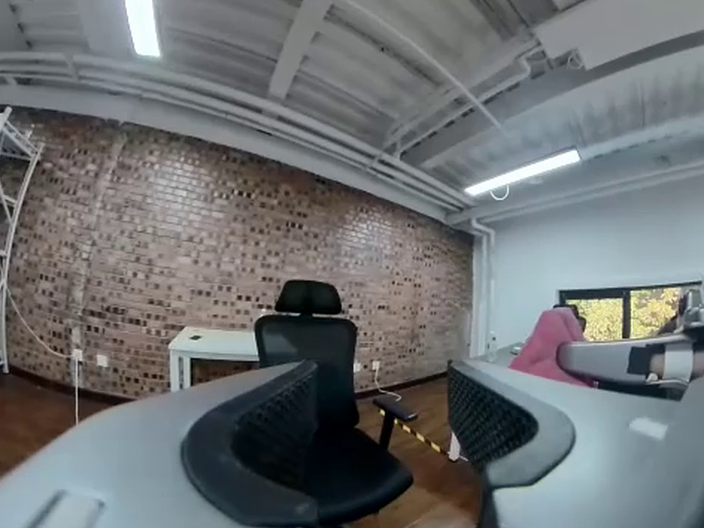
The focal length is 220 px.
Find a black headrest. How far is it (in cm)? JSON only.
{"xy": [310, 299], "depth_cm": 109.9}
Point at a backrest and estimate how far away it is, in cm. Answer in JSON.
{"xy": [284, 337], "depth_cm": 95.9}
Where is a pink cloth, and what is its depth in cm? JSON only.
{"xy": [555, 327], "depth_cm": 16.7}
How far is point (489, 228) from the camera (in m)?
3.12
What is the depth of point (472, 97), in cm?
128.1
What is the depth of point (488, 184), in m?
2.04
